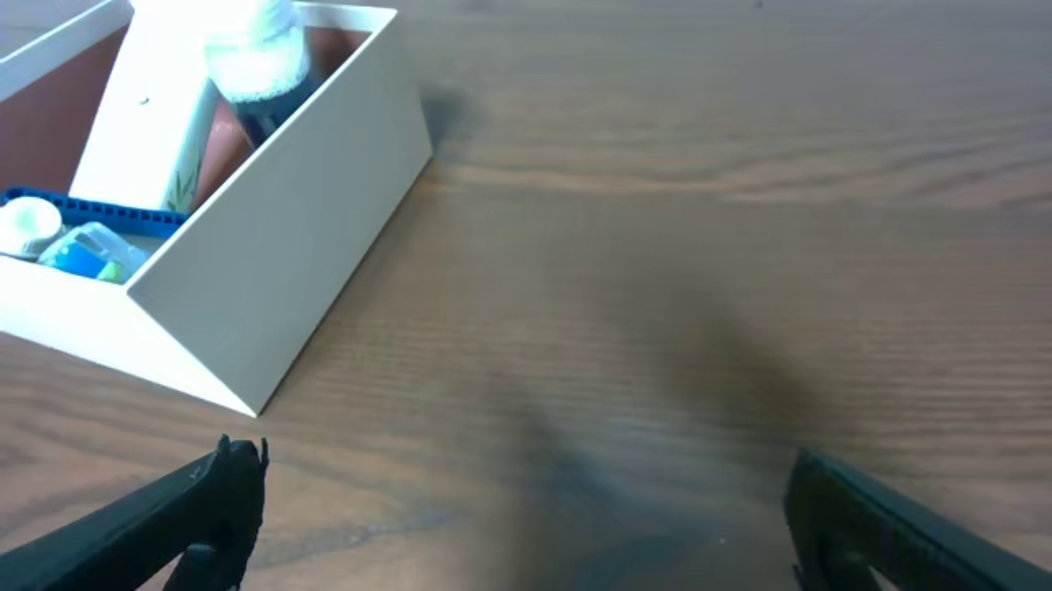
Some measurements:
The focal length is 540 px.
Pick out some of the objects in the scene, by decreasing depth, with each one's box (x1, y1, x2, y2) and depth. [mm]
- clear plastic bottle: [205, 0, 321, 146], 225 mm
- white box: [0, 0, 431, 415], 199 mm
- clear plastic bottle: [38, 222, 148, 284], 180 mm

